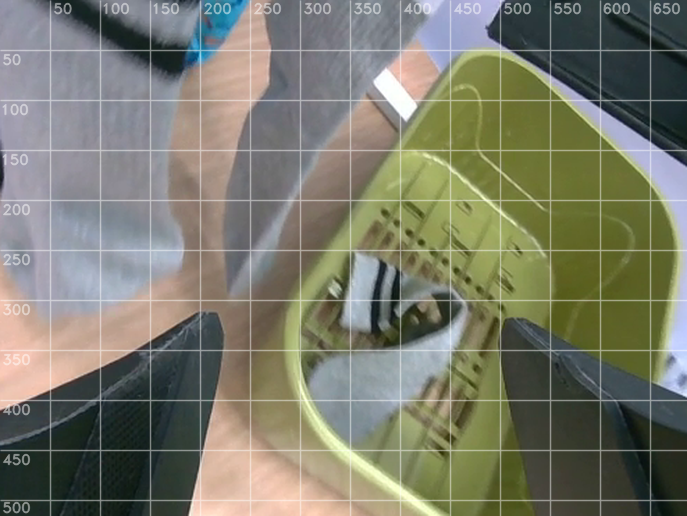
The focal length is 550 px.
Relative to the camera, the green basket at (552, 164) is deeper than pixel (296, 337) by 237 mm.
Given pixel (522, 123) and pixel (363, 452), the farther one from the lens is pixel (522, 123).
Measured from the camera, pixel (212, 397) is 143 mm away.
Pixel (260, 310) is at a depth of 470 mm.
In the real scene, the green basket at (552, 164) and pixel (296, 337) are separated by 358 mm, point to point.
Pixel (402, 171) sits 564 mm from the camera.
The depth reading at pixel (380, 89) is 598 mm.
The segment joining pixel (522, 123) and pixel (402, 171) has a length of 127 mm.
